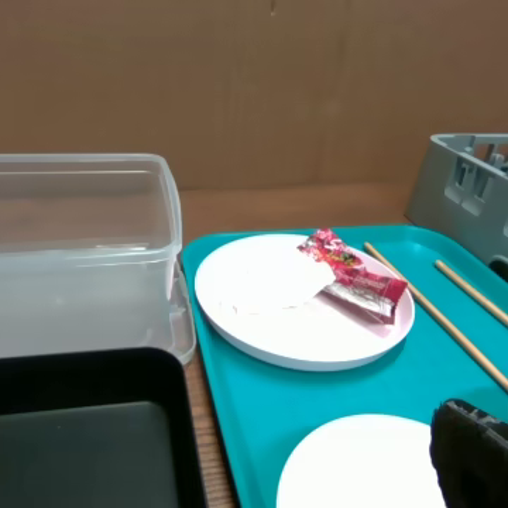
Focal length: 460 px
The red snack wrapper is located 30.9 centimeters from the end effector's fingertips.
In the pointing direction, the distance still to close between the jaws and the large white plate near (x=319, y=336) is 23.1 centimeters.
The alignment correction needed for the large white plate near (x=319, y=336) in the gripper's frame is 8.4 centimeters to the right and 14.9 centimeters down.
